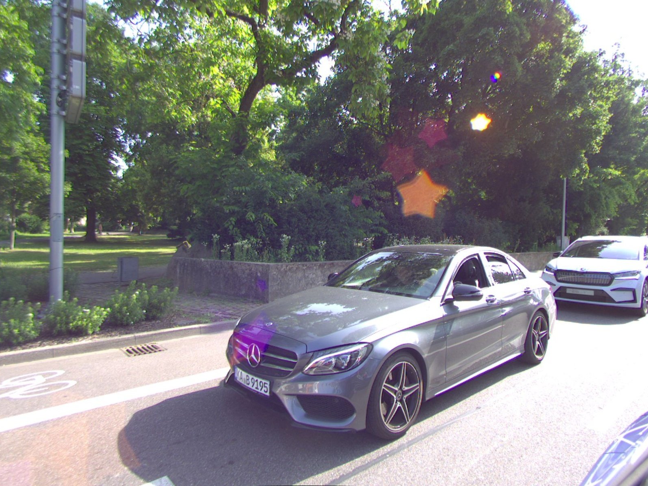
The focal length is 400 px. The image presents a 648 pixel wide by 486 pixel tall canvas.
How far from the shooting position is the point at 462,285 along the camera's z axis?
4.48 m

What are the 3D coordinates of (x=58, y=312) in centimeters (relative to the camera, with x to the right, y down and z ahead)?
(-370, 94, 544)

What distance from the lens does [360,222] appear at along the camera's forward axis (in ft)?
42.8

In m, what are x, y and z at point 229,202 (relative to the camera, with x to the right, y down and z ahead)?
(-2.52, -1.03, 10.51)

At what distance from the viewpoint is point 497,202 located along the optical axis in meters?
21.6

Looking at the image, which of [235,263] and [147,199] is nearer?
[235,263]

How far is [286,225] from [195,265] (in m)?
2.46

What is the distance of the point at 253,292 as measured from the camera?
8.45 meters

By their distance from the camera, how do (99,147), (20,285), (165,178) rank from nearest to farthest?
(20,285) < (165,178) < (99,147)

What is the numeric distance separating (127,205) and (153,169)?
11.3 metres

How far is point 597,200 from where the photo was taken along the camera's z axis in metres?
23.5

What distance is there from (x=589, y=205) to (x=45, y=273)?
26081 millimetres

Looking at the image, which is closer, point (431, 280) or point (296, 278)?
point (431, 280)

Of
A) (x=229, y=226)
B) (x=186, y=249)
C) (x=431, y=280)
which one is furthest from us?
(x=186, y=249)

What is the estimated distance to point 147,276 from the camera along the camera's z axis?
11.0 meters

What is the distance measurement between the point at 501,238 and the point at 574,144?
17.7 feet

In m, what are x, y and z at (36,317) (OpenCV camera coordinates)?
(-4.58, 1.14, 6.20)

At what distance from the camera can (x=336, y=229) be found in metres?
11.0

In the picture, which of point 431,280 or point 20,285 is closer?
point 431,280

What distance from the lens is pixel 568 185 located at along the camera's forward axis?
2429 centimetres

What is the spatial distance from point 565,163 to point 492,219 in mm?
3544

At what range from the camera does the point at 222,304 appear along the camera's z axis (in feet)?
25.5

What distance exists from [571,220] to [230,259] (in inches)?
851
